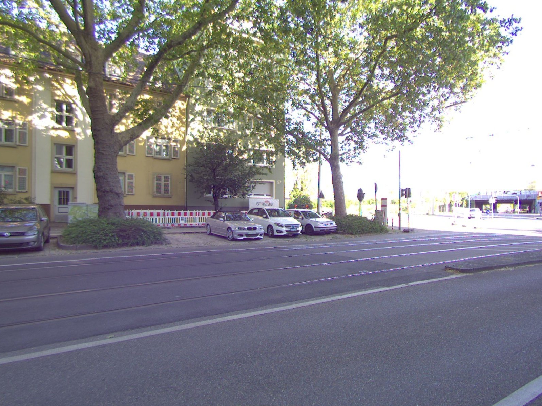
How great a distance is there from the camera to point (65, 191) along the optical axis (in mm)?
23362

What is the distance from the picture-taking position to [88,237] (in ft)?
40.6

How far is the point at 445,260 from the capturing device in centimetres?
903

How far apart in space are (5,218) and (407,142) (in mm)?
22612

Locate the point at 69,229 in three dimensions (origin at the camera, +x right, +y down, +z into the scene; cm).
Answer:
(-795, 101, 1308)

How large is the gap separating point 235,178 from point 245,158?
5845 mm

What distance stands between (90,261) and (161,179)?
1937 cm

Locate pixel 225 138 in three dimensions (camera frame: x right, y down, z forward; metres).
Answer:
(-3.61, -4.92, 26.66)

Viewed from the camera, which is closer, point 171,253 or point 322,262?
point 322,262

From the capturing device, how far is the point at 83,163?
23713 mm

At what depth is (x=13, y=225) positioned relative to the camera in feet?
35.8

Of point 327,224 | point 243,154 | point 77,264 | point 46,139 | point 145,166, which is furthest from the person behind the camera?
point 243,154

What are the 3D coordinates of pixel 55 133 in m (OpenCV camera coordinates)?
(-14.78, -4.57, 22.85)

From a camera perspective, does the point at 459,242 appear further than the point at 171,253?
Yes

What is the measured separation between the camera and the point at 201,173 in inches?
1006

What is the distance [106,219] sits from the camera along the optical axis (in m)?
13.4

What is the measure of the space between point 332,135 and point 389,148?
27.2 ft

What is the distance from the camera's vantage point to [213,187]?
25.1 m

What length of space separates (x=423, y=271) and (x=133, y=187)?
23252 mm

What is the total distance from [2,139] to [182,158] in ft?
38.9

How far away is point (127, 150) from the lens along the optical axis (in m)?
25.5

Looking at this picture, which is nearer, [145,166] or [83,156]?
[83,156]

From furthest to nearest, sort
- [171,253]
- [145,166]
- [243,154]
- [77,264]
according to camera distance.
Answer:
1. [243,154]
2. [145,166]
3. [171,253]
4. [77,264]
